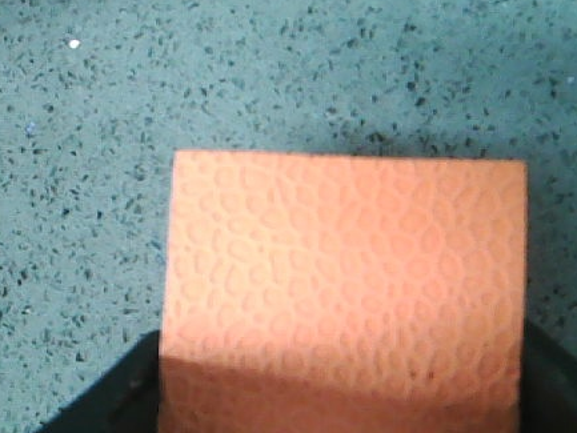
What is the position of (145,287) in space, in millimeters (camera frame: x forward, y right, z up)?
(183, -39, -19)

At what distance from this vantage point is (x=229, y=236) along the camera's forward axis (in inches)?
4.32

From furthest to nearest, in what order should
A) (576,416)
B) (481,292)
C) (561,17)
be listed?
(561,17)
(481,292)
(576,416)

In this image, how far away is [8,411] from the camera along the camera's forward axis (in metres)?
0.188

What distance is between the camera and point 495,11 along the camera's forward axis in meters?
0.170

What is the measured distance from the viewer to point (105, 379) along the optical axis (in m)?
0.097

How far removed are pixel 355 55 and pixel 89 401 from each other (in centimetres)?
11.9

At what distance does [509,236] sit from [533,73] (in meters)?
0.077

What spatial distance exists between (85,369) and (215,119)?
0.252 feet

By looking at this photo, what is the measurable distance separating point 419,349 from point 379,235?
0.019 m

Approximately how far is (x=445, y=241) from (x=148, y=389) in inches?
2.02

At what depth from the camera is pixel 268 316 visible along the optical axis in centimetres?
10.8

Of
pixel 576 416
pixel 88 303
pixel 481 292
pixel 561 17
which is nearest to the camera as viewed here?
pixel 576 416

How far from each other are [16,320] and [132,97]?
70 mm

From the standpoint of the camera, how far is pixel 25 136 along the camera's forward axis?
0.198 metres

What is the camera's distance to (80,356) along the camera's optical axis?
185mm

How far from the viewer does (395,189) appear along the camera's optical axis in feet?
0.358

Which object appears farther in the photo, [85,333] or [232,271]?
[85,333]

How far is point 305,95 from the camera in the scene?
179 millimetres

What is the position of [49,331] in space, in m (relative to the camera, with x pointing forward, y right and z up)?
(0.188, -0.066, -0.032)

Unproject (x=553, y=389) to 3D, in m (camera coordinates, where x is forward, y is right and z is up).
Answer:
(0.087, 0.035, -0.023)

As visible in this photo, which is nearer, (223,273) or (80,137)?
(223,273)
